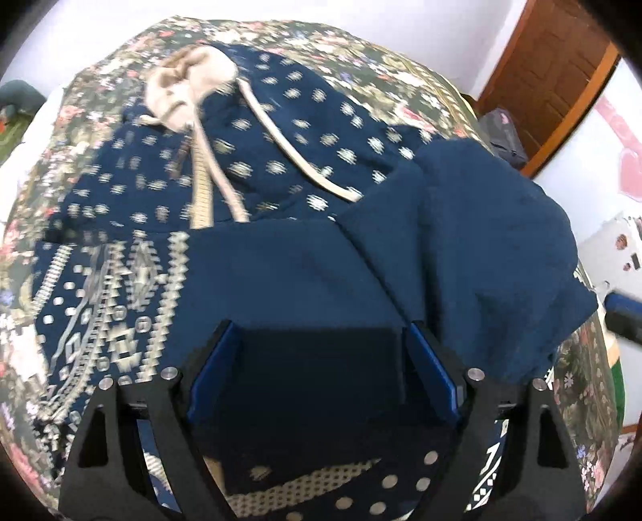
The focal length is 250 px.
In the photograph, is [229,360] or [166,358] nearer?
[229,360]

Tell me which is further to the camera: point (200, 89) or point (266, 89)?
point (266, 89)

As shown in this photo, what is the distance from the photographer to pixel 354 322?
125 mm

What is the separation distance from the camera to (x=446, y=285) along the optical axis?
11.5 centimetres

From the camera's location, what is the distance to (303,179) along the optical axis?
155mm

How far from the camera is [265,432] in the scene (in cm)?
9.8

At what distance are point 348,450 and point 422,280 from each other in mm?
98

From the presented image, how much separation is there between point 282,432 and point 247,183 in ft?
0.464

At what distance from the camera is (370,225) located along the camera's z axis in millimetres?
134

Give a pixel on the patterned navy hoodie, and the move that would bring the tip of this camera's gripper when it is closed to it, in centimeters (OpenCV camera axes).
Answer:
(257,168), offset (-4.0, -9.0, 1.1)

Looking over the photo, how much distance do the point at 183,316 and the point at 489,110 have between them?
7.459 ft

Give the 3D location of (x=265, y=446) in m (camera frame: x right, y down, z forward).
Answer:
(-0.028, 0.094, 0.094)

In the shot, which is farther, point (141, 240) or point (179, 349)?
point (141, 240)

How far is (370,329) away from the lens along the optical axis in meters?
0.123

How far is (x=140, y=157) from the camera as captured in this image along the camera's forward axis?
14.9cm

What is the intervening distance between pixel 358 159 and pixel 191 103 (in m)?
0.129

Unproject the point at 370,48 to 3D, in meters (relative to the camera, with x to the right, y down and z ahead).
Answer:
(0.086, -0.369, 0.310)

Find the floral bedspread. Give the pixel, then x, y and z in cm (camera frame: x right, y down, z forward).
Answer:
(401, 80), at (11.2, -25.0, 26.9)

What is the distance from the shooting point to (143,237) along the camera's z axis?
0.481 ft
